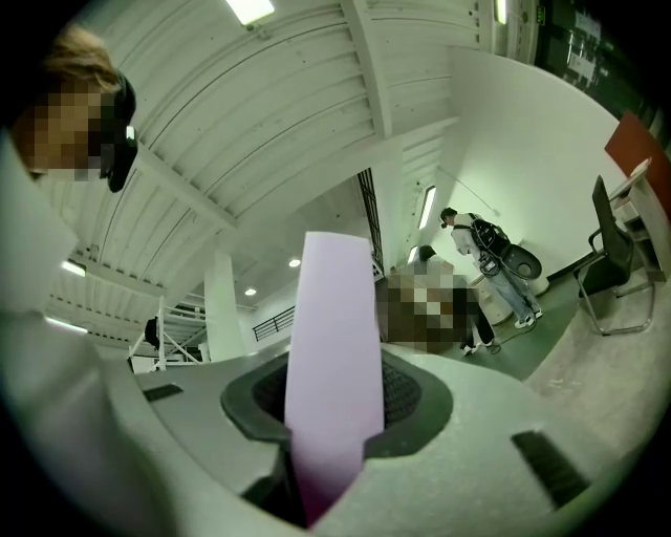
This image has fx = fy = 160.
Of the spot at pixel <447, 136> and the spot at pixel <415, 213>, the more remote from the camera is the spot at pixel <415, 213>.
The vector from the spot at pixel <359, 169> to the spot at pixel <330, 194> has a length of 4.39 m.
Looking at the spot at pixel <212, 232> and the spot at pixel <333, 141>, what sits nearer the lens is the spot at pixel <333, 141>.
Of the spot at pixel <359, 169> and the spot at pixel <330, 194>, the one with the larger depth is the spot at pixel <330, 194>.
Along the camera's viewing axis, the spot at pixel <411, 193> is 2.61 m out.
